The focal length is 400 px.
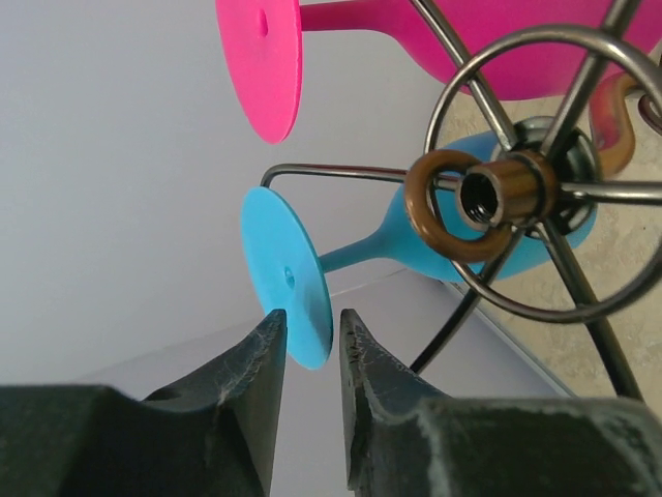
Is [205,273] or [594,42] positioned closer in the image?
[594,42]

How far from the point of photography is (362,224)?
22.59 inches

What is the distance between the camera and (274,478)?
411 millimetres

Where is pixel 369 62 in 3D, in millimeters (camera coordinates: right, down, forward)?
(36, -203, 429)

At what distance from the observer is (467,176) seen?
0.076 meters

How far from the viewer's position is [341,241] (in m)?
0.573

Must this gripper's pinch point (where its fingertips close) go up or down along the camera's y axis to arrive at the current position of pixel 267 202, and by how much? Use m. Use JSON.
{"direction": "up", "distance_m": 0.043}

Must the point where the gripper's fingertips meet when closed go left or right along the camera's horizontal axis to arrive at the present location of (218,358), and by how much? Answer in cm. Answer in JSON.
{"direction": "left", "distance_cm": 2.0}

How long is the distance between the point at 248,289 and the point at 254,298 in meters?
0.021

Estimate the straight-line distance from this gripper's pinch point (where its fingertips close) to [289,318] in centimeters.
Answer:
2.8

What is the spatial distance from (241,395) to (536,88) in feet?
0.574

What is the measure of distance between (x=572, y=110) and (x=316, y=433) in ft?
1.484

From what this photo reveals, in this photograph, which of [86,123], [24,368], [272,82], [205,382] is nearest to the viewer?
[205,382]

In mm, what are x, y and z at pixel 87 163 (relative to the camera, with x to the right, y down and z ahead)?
(-222, -79, 355)

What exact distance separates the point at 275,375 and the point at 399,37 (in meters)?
0.130

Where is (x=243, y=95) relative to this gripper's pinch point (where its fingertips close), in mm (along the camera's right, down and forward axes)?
(-27, -85, 5)

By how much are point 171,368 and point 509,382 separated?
0.432m

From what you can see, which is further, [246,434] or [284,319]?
[284,319]

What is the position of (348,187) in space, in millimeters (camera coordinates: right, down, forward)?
(15, -83, 521)

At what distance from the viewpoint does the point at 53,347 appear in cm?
44.0

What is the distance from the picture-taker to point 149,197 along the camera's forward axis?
0.400 meters

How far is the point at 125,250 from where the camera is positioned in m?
0.419

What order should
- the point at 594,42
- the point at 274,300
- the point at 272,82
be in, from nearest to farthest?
the point at 594,42, the point at 272,82, the point at 274,300

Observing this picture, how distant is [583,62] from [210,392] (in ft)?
0.283

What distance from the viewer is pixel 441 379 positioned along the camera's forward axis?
0.521 metres

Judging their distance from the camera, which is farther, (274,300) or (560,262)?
(274,300)

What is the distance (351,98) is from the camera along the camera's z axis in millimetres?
445
